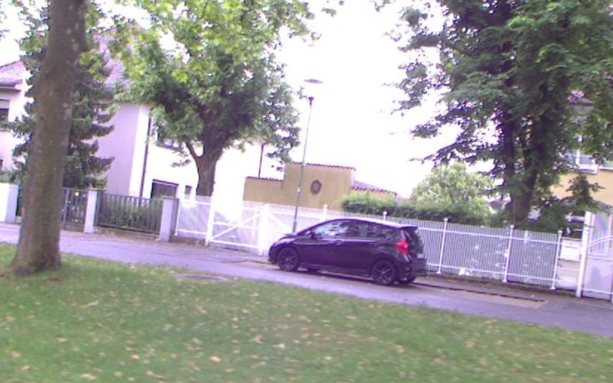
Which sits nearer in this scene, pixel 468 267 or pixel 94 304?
pixel 94 304

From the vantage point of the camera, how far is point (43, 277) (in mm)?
10657

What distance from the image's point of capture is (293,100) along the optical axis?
85.9 feet

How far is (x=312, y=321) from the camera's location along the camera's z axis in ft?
31.6

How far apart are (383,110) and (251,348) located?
17006mm

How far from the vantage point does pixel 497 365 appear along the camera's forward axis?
27.0 ft

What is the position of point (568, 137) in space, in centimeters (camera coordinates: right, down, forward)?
(830, -161, 2489)

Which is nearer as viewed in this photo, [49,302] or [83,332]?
[83,332]

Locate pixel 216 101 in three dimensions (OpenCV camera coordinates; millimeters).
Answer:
(-2971, -2851, 25917)

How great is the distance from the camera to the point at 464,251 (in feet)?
75.9

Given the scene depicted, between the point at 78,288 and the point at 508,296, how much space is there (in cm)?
1179

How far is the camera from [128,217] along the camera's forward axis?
28443mm

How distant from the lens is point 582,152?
26.8 meters

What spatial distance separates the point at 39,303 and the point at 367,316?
4.26 m

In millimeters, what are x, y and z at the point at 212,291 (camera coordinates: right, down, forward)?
(-1338, 1364, 10987)

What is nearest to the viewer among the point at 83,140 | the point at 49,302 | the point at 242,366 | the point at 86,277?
the point at 242,366

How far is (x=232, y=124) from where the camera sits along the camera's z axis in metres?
26.7

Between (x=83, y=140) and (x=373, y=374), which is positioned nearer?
(x=373, y=374)

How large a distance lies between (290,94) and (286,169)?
18.1ft

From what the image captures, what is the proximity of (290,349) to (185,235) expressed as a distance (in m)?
19.6

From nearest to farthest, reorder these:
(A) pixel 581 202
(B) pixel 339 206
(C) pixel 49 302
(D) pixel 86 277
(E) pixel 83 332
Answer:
(E) pixel 83 332 → (C) pixel 49 302 → (D) pixel 86 277 → (A) pixel 581 202 → (B) pixel 339 206

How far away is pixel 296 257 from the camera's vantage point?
64.1ft

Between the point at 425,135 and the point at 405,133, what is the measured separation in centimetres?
76
